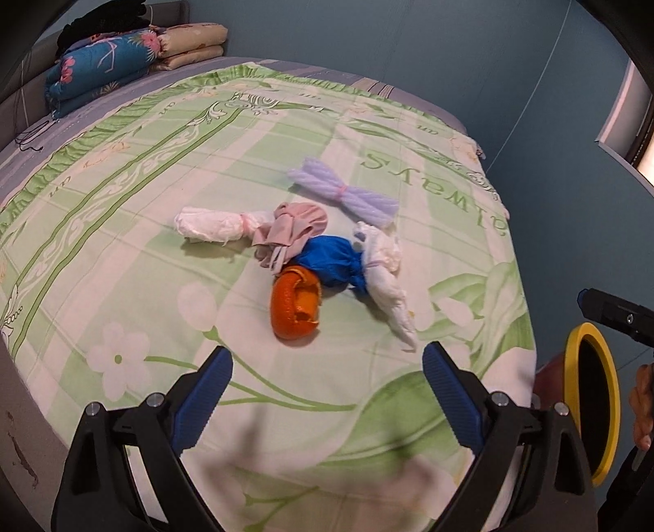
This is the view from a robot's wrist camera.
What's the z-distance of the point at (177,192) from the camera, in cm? about 28.7 cm
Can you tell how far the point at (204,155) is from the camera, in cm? about 35.1 cm
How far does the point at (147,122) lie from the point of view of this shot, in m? about 0.409 m
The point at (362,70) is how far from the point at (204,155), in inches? about 56.4 in
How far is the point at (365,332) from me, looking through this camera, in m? about 0.228 m
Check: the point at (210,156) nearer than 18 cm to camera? no
